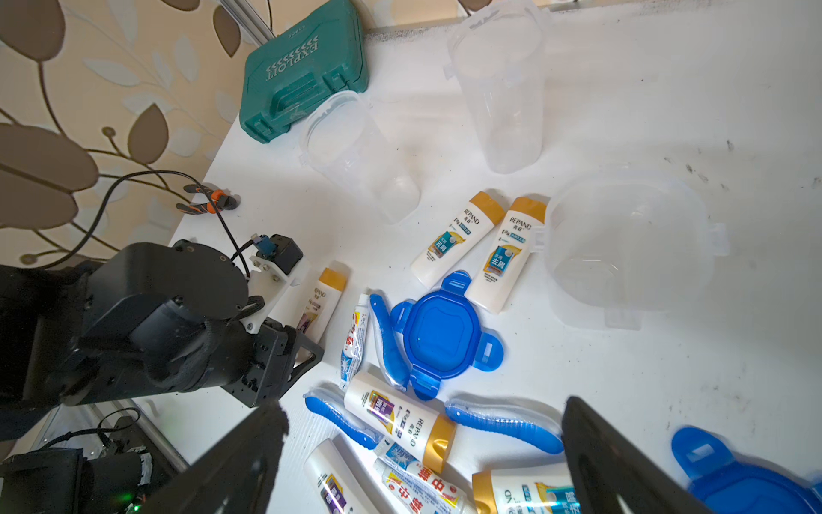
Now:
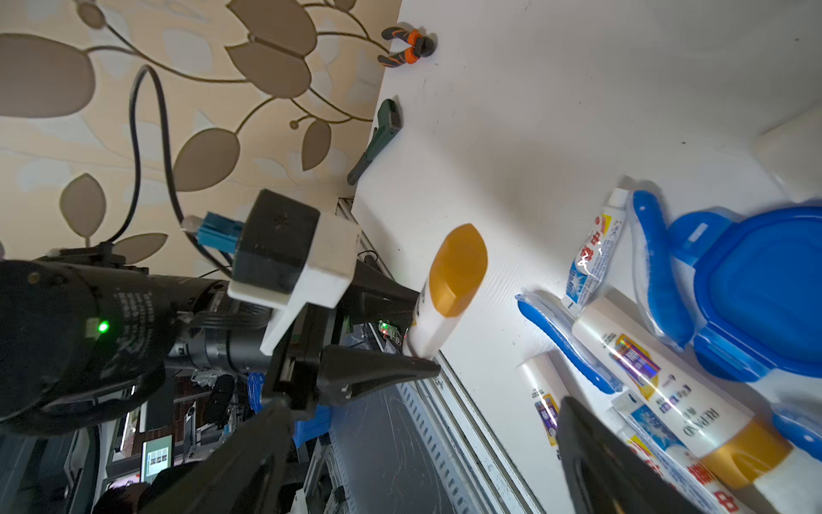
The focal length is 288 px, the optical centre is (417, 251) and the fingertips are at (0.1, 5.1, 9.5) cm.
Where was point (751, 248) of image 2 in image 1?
[422, 316]
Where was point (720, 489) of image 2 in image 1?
[434, 478]
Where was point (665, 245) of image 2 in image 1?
[390, 325]
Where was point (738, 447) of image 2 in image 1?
[433, 437]
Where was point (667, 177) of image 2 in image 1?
[386, 285]
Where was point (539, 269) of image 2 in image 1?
[321, 365]
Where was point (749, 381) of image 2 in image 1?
[435, 395]
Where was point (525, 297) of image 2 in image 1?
[310, 393]
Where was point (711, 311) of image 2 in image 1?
[413, 357]
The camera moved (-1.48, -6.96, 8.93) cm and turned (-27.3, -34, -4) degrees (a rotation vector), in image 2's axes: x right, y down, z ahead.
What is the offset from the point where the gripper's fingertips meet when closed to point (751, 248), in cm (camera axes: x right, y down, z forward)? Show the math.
Same point in image 1: (422, 316)
Lens distortion: small
Without the rotation = (422, 316) rotated by (27.3, 34, 4) degrees = (623, 178)
Shift in x = 623 - 751 = -128 px
Pixels from centre = 623 - 417 = 206 px
Depth = (focal length * move right - pixels from centre * move ahead) / shift = (288 * (-1.48) - 206 * 8.93) / (-128) = (-426.24 - 1839.58) / (-128) = -2265.82 / (-128) = 17.7 cm
Right of the camera = (x - centre x) * depth / focal length = (751 - 417) * 17.7 / 288 = 20.5 cm
Down from the camera = (y - centre y) * depth / focal length = (248 - 251) * 17.7 / 288 = -0.2 cm
Offset = (right, down, depth) - fingertips = (20.5, -0.2, 17.7) - (0.1, 5.1, 9.5) = (20.4, -5.3, 8.2) cm
Between the fingers? no
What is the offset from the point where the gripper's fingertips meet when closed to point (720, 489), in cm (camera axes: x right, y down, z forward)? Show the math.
Same point in image 1: (434, 478)
Lens distortion: small
Without the rotation = (434, 478) rotated by (27.3, 34, 4) degrees = (598, 334)
Shift in y = 334 - 489 = -155 px
Pixels from centre = 334 - 251 = 83 px
Depth = (focal length * move down - pixels from centre * move ahead) / shift = (288 * (-6.96) - 83 * 8.93) / (-155) = (-2004.48 - 741.19) / (-155) = -2745.67 / (-155) = 17.7 cm
Right of the camera: about 18.6 cm
Down from the camera: about 13.8 cm
Offset = (right, down, depth) - fingertips = (18.6, 13.8, 17.7) - (0.1, 5.1, 9.5) = (18.5, 8.7, 8.2) cm
Between the fingers? no
